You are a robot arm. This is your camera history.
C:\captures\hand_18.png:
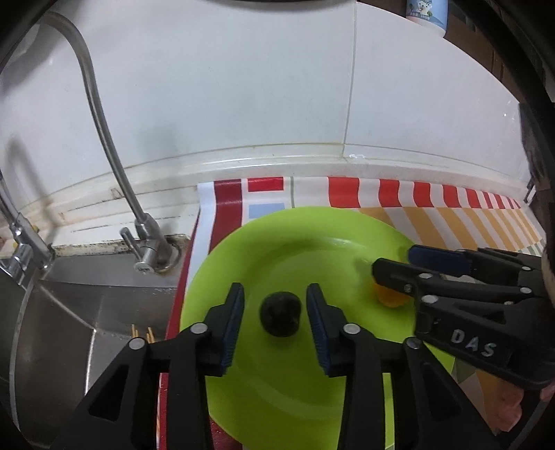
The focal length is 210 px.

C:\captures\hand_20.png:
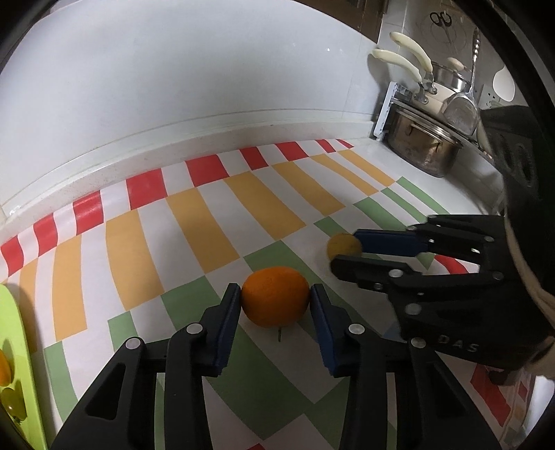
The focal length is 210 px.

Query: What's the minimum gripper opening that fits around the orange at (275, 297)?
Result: 3.7 cm
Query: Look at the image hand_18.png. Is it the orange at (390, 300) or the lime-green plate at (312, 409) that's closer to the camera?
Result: the lime-green plate
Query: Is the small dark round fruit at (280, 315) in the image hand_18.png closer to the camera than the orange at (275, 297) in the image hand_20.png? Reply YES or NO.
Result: NO
